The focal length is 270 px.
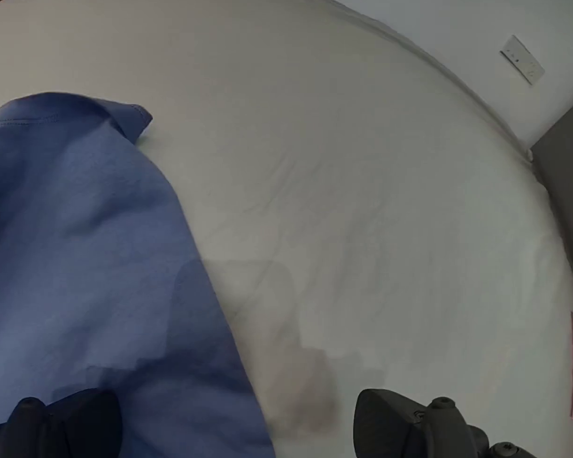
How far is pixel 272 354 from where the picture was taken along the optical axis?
0.104 m

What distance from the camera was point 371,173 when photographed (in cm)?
19.1

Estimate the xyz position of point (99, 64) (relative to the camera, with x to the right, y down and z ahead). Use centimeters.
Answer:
(-14.9, -15.3, 16.5)

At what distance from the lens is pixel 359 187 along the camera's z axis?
0.177 meters

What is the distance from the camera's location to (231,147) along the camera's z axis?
0.508 feet

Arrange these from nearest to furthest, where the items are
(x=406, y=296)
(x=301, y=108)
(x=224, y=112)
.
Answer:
(x=406, y=296)
(x=224, y=112)
(x=301, y=108)

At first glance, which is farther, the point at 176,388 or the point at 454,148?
the point at 454,148

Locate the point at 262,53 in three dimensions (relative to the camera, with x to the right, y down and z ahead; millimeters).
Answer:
(-17, -183, 242)

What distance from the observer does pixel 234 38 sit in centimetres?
24.7

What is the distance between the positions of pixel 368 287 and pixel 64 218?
0.526ft

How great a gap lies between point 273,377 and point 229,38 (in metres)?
0.313

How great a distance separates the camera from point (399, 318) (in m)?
0.138

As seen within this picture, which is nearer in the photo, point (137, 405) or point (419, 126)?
point (137, 405)

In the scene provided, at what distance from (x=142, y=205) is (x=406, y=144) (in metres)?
0.236

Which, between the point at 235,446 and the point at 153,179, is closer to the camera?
the point at 235,446

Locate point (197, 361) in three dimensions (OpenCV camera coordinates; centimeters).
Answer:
(-3.5, 5.2, 9.2)

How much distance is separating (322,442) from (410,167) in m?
0.216

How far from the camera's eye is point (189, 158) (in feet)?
0.460

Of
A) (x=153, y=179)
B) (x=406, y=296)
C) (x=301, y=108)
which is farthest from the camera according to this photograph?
(x=301, y=108)

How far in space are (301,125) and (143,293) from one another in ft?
0.512

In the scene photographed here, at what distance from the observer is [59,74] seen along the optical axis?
0.484ft

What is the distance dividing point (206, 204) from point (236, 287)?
4.5 centimetres

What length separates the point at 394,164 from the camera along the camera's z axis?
0.692 ft
